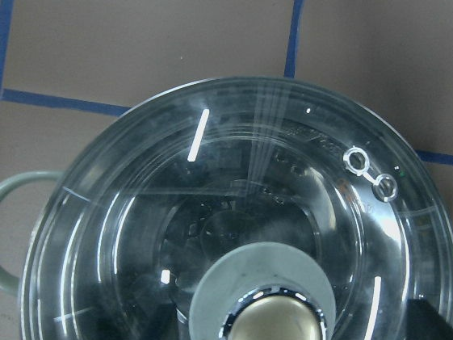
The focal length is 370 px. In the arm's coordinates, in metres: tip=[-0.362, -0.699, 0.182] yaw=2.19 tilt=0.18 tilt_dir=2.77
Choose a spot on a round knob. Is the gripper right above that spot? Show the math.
Round knob: pixel (275, 333)
Where the gripper would land: (289, 309)
Gap right in the image ≈ -0.008 m
Gap up in the image ≈ -0.004 m
Image right, in the arm's axes = (cos(yaw), sin(yaw)) = (cos(2.19), sin(2.19)) = (-0.580, 0.814)
Image up, in the arm's axes = (-sin(yaw), cos(yaw)) = (-0.814, -0.580)
Move = gap right × image right + gap up × image up = -0.008 × (-0.580, 0.814) + (-0.004) × (-0.814, -0.580) = (0.008, -0.004) m
Target = tip + move = (-0.362, -0.699) + (0.008, -0.004) = (-0.354, -0.703) m
Length of the move = √(0.008² + (-0.004)²) = 0.009 m
Lined up (within 0.02 m)? 0.009 < 0.02, so yes
